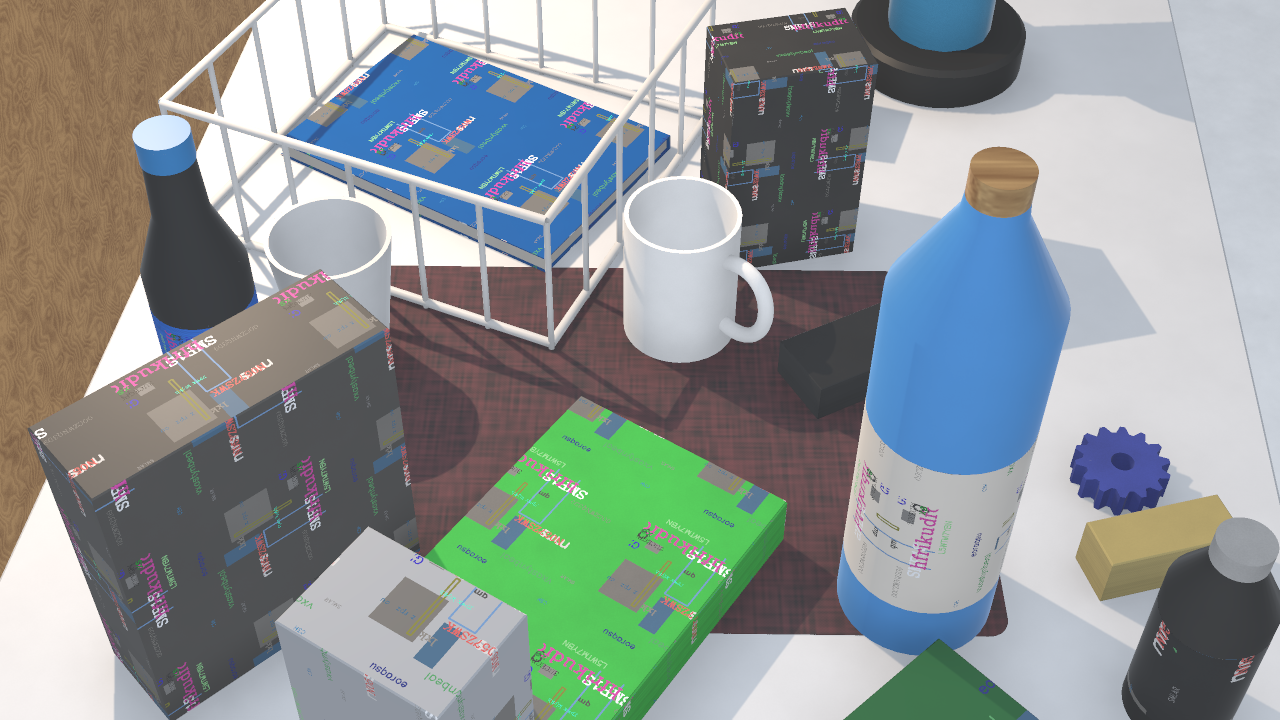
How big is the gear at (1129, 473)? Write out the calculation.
Actual span ≈ 5.6 cm
Edge pixels: (1073, 456), (1166, 485)
Span in pixels = √((1166 - 1073)² + (485 - 456)²) = 97 px
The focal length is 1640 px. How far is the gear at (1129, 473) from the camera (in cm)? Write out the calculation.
Distance = focal length · actual span / span in pixels = 1640 · 5.6 / 97 = 94.7 cm
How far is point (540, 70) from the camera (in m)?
1.284
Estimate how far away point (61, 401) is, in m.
1.201
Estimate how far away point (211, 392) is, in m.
0.792
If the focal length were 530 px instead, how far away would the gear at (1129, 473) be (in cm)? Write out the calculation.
Distance = focal length · actual span / span in pixels = 530 · 5.6 / 97 = 30.6 cm
